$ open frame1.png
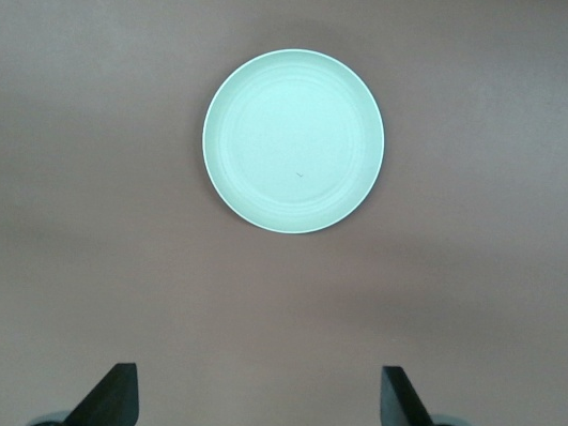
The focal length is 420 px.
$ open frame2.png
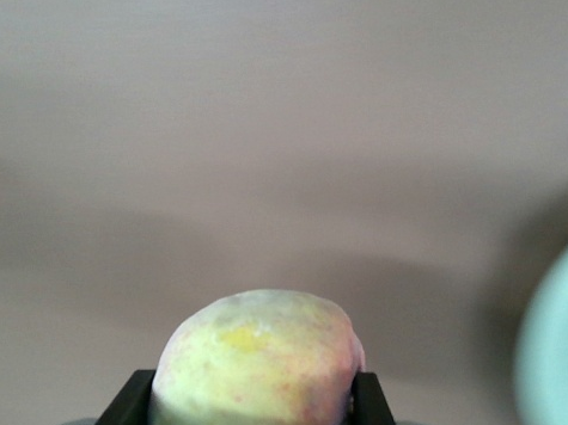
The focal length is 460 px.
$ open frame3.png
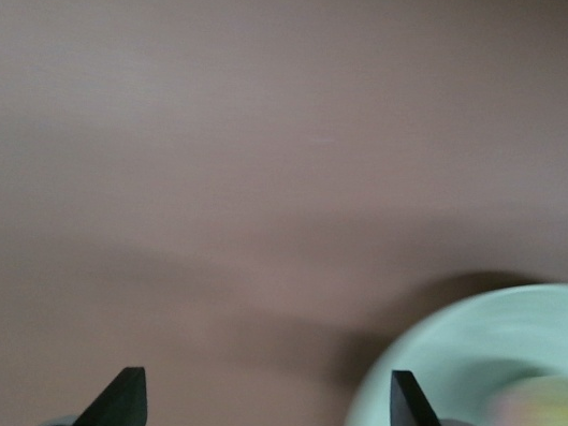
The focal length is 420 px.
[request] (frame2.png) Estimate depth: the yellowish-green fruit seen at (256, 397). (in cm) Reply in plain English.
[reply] About 11.9 centimetres.
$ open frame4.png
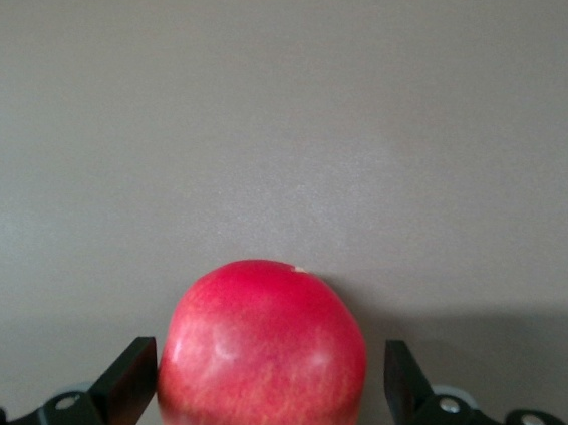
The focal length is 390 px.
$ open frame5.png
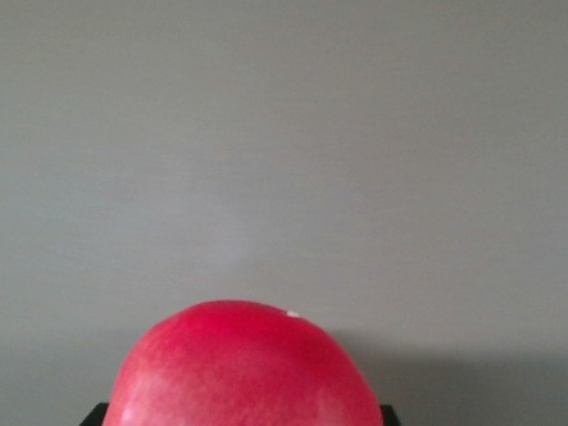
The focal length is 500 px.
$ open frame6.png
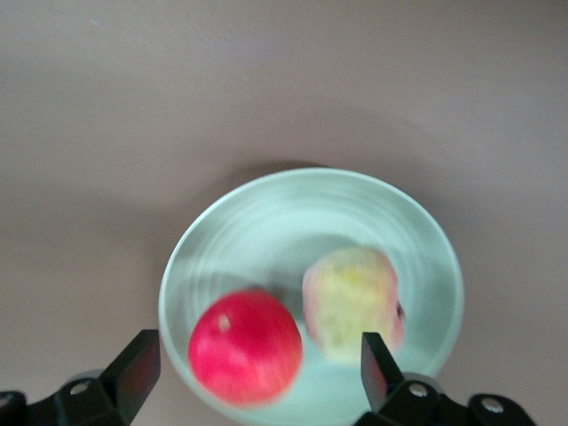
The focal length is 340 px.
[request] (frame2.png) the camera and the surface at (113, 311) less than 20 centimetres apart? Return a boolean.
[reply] False
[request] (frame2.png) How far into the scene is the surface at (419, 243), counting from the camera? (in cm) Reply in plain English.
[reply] Looks like 27.0 centimetres.
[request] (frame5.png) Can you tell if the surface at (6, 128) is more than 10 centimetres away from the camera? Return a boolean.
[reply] True
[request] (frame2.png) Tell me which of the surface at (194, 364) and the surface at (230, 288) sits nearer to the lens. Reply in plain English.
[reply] The surface at (194, 364) is nearer.
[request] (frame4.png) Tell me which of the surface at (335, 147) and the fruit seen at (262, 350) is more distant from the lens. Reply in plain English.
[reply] The surface at (335, 147) lies farther out.
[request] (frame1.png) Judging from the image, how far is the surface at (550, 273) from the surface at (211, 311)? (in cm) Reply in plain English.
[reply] 47.8 centimetres or so.
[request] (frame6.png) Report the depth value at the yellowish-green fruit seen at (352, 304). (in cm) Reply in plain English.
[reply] It's roughly 21.9 centimetres from the lens.
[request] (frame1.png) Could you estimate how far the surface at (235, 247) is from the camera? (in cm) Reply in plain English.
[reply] 56.3 centimetres.
